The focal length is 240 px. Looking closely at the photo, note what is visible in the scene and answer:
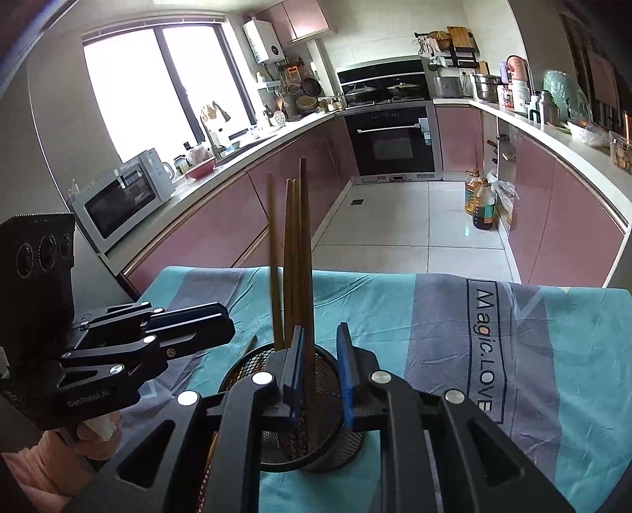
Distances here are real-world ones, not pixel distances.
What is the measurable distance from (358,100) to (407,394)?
7.554ft

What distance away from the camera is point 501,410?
129 mm

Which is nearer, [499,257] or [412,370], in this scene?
[412,370]

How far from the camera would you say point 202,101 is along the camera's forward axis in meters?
1.305

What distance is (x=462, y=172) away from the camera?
5.588 ft

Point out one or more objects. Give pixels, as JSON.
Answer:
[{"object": "black mesh cup", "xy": [328, 446]}]

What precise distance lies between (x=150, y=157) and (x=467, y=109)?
6.815 ft

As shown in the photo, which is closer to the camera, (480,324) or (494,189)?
(480,324)

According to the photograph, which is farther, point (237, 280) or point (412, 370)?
point (237, 280)

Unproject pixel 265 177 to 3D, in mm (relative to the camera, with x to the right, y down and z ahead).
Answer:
(-252, -460, 1085)

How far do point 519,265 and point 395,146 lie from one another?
1449mm

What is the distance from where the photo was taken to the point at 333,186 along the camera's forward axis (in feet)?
6.117

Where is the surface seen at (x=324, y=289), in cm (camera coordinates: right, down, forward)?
(0.8, 2.0, 28.9)

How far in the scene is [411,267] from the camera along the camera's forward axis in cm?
124.5

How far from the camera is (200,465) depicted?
0.049 metres

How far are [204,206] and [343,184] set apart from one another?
58.58 inches

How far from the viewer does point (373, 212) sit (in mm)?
1756

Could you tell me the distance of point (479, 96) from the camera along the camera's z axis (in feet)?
3.560
